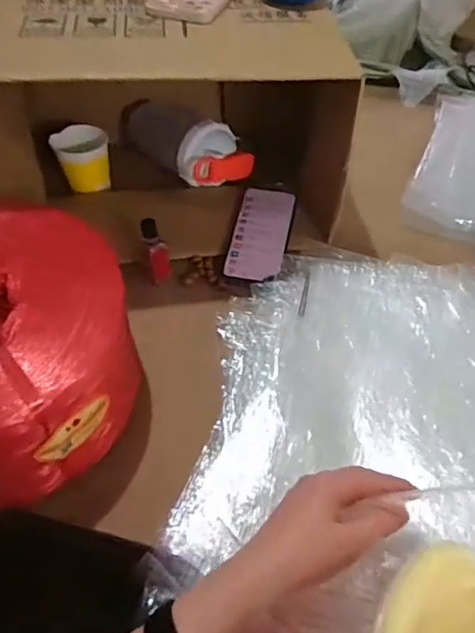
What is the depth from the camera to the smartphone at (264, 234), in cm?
73.1
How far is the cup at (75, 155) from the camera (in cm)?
75.0
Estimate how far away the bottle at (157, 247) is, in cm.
65.9
